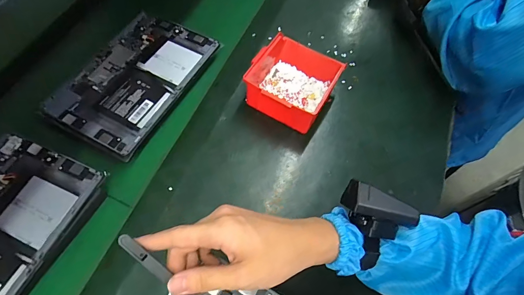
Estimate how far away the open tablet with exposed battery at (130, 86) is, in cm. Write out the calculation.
Opposite edges: (173, 22), (82, 139)
Actual size ≈ 24.6 cm
Size in pixels = √((173 - 82)² + (139 - 22)²) = 148 px
Focal length ≈ 300 px
Depth = focal length × actual size / size in pixels = 300 × 24.6 / 148 = 49.9 cm
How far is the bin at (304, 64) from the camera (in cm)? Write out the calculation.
Opposite edges: (251, 61), (327, 100)
Actual size ≈ 13.7 cm
Size in pixels = √((327 - 251)² + (100 - 61)²) = 85 px
Depth = focal length × actual size / size in pixels = 300 × 13.7 / 85 = 48.4 cm
